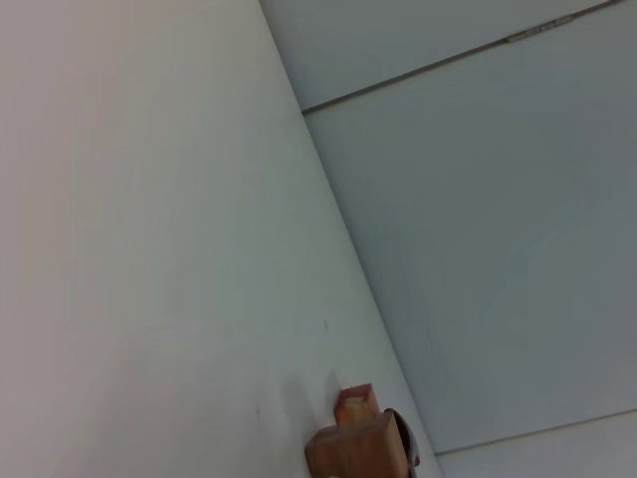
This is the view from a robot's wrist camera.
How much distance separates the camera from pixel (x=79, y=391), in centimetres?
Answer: 10.1
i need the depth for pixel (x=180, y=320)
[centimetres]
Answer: 14.5
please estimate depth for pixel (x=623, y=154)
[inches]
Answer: 18.7
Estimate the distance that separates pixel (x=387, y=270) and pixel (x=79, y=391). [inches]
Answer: 17.7
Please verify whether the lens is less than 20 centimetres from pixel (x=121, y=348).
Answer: yes
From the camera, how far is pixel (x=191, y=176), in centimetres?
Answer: 18.4
